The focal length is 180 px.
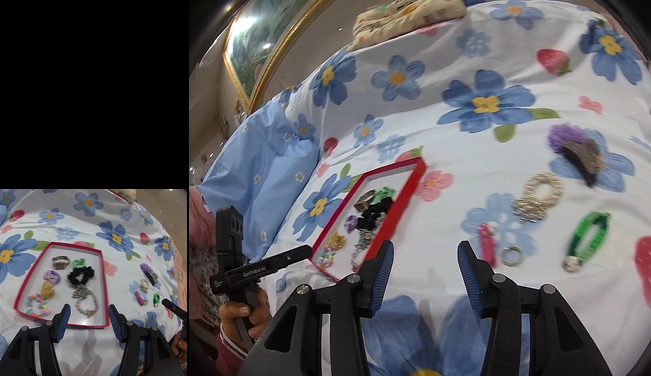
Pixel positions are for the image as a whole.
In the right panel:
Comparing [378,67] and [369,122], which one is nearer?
[378,67]

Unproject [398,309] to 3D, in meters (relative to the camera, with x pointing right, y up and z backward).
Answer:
(-0.027, -0.118, -0.163)

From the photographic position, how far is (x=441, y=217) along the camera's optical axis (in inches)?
10.71

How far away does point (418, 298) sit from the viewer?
0.170m

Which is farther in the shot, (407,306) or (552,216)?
(552,216)

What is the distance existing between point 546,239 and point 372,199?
35.1 centimetres

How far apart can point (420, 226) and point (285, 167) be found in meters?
0.756

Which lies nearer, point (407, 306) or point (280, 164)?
point (407, 306)

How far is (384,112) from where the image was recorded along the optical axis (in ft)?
1.880

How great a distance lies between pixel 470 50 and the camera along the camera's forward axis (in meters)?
0.388

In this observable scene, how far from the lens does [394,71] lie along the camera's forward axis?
472 millimetres

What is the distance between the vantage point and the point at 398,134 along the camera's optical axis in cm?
53.8

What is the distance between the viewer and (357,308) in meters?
0.062

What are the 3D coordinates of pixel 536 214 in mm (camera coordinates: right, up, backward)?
(146, -21, -197)

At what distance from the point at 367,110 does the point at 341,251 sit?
19.81 inches

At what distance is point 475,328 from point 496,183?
0.209 metres

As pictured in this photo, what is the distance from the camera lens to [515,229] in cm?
20.2
